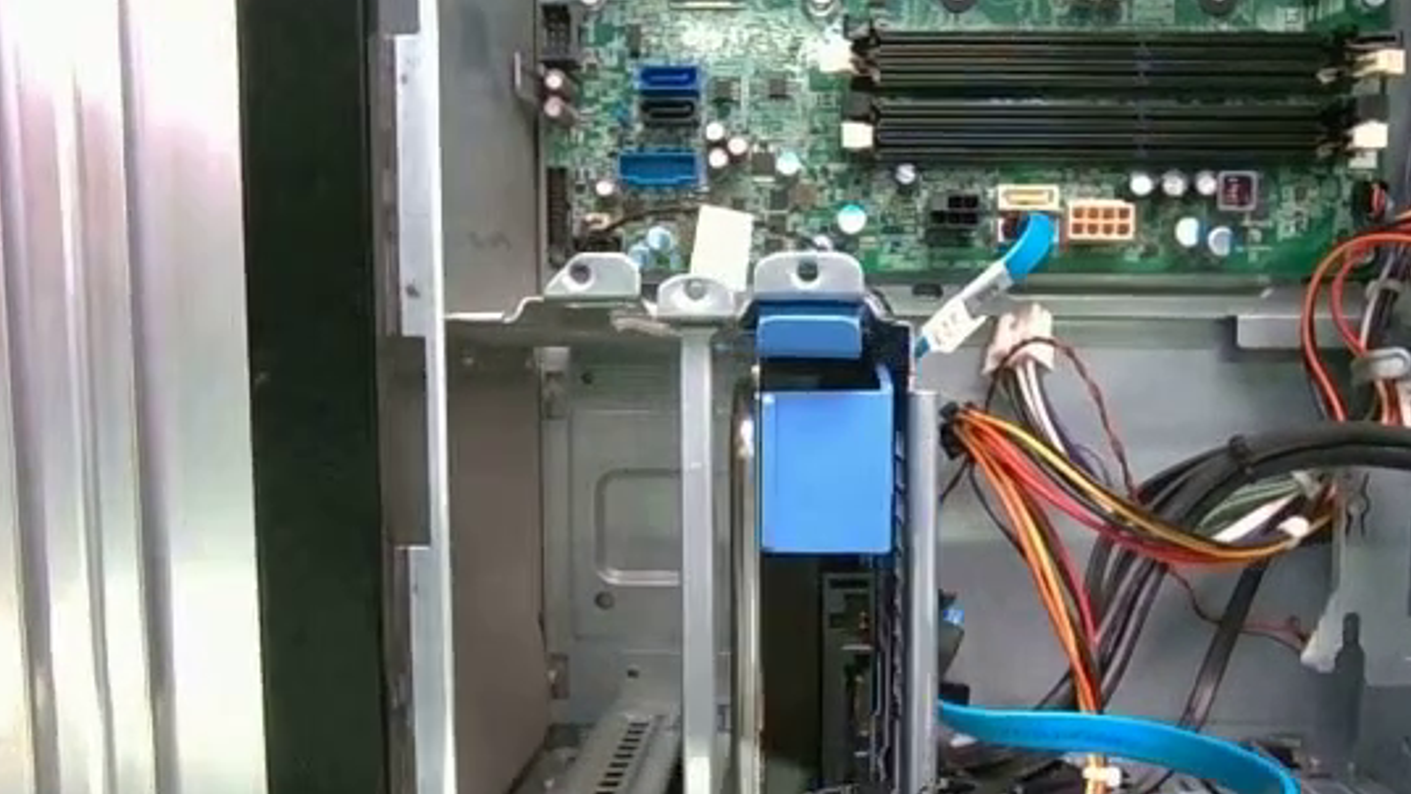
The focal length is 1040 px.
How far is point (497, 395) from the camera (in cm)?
27.7
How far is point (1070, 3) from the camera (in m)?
0.305
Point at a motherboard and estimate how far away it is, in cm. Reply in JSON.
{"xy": [881, 32], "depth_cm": 30.1}
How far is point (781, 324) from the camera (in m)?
0.164
